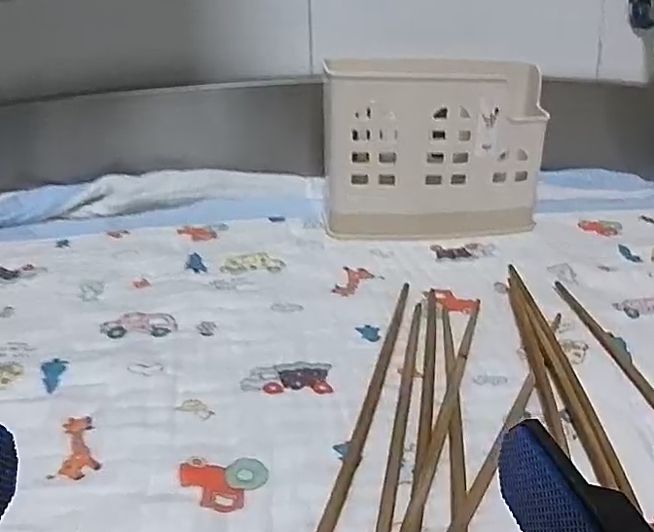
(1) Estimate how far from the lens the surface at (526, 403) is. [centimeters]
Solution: The depth is 33.8 centimeters.
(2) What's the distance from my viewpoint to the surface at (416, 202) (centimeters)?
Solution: Estimated at 50.2 centimeters.
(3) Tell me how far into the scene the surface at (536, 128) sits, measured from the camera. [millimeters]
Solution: Roughly 486 millimeters from the viewpoint.
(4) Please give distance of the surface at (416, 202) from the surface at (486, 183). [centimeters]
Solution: approx 6.4 centimeters
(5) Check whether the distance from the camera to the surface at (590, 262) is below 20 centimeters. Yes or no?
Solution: No.
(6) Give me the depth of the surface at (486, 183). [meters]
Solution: Estimated at 0.502 meters.
